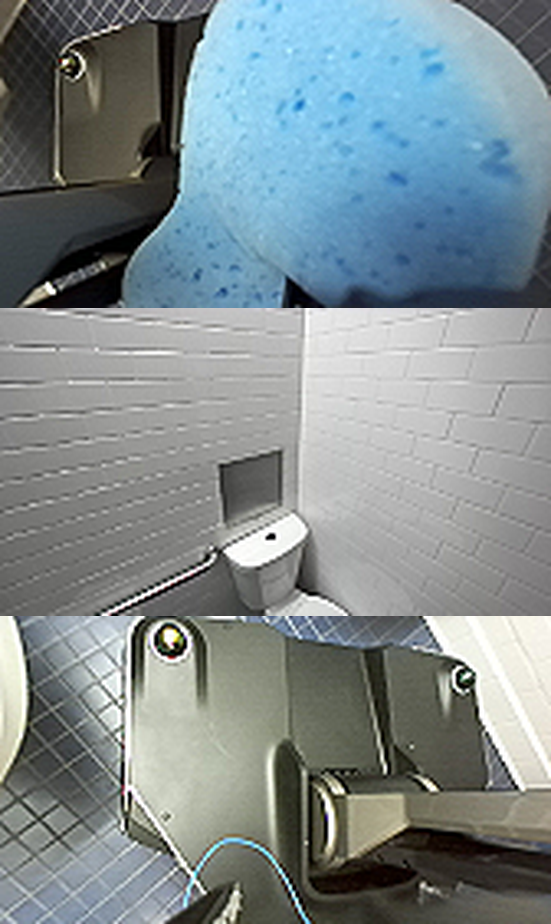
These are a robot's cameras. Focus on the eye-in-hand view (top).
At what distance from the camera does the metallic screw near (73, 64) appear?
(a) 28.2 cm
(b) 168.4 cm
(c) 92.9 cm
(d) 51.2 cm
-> d
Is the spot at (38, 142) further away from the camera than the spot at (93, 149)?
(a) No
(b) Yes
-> b
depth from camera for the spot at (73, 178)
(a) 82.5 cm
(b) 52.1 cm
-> b
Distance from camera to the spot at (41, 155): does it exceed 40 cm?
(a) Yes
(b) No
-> a
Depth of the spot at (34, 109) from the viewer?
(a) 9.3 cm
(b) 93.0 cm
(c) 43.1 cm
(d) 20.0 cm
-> b
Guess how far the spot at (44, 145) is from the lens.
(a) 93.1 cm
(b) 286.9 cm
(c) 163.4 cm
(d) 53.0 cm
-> a
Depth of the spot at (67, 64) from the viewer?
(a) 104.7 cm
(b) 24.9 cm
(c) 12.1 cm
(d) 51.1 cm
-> d
